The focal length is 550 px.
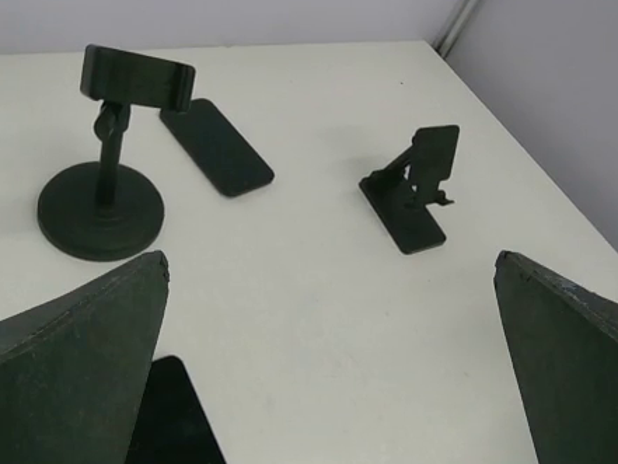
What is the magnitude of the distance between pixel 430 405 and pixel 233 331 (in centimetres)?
20.2

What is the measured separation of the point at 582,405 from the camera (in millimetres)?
98

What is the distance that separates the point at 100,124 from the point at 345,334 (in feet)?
0.969

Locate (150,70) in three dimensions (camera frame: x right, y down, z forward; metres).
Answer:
(-0.112, -0.114, 0.387)

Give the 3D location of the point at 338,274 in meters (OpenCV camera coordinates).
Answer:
(0.032, 0.044, 0.588)

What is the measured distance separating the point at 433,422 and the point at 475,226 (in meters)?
0.284

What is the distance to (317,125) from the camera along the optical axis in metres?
0.724

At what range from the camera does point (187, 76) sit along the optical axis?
401 millimetres

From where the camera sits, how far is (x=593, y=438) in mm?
94

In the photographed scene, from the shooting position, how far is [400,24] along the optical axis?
89.9cm

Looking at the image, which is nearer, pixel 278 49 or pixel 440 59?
pixel 278 49

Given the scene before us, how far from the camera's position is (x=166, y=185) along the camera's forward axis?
58.0cm

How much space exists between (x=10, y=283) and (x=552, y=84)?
0.797m

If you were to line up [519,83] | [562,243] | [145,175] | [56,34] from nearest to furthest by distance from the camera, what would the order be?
1. [145,175]
2. [56,34]
3. [562,243]
4. [519,83]

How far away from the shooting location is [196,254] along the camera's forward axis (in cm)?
54.4

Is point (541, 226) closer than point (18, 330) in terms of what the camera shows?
No

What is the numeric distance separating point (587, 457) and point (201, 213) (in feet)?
1.666

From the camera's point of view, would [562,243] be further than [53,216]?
Yes

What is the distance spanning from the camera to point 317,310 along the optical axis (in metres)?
0.552

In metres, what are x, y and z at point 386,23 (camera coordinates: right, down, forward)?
(0.127, -0.344, 0.882)

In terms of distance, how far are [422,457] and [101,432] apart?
0.437 m

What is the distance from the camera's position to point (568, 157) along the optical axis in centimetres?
86.2

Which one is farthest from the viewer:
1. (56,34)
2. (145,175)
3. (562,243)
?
(562,243)
